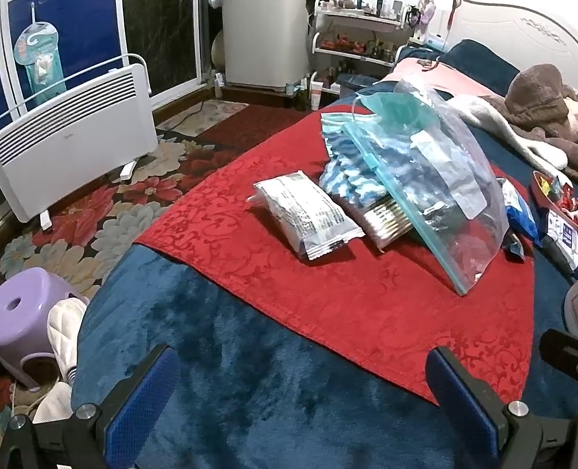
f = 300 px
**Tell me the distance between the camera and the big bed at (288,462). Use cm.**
About 13.9 centimeters

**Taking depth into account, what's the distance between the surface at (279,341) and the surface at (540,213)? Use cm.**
About 43.8 centimeters

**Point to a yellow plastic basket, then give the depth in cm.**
No yellow plastic basket visible

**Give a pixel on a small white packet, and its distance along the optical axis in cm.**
(307,215), 22.8 centimeters

